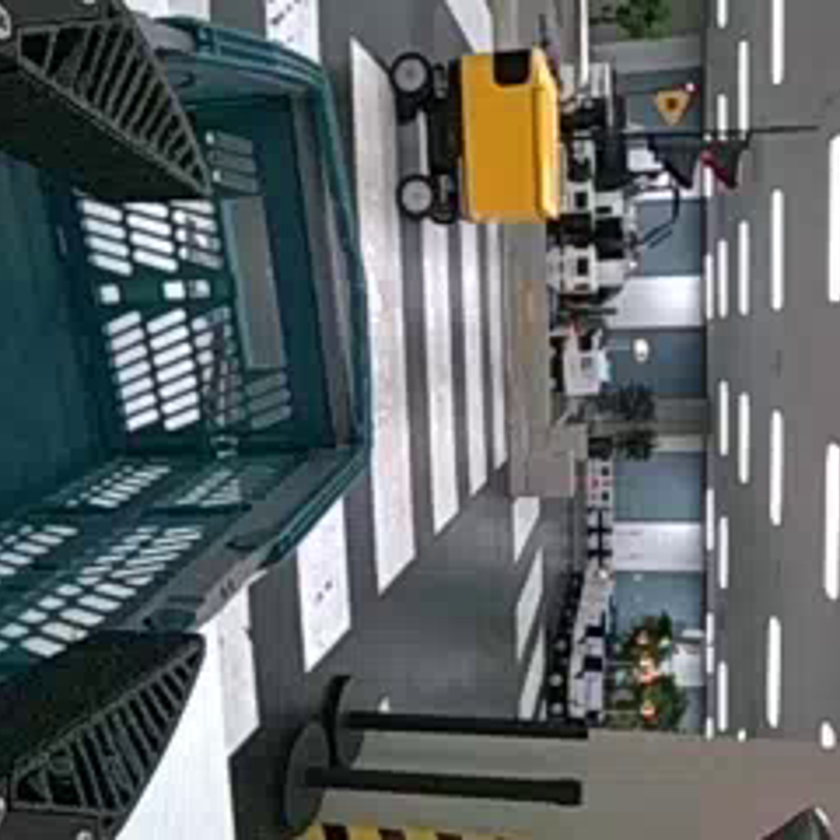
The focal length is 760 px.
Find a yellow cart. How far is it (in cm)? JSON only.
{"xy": [481, 96], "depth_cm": 334.2}
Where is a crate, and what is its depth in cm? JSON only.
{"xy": [152, 323], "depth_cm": 40.3}
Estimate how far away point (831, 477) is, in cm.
603.0
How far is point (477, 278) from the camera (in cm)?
528.5
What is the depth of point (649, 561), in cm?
1391.0
